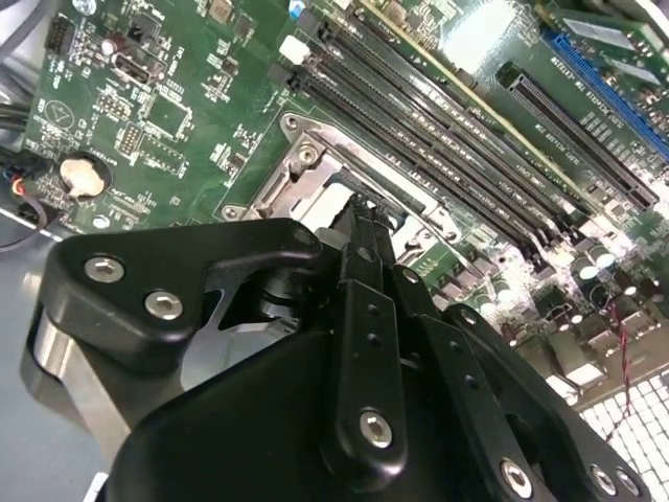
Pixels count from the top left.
How far away does point (73, 85) sit from the point where this was shot in cm? Roughly is fine. Digits only. 17
How far away does point (551, 204) sit from the point where this was shot in cm? Roughly is fine. Digits only. 19
How far away does point (19, 485) sit from the point where this was shot in cm? Roughly is fine. Digits only. 28
How far away does point (546, 40) sit from the point where this was shot in cm? Roughly is fine. Digits only. 15
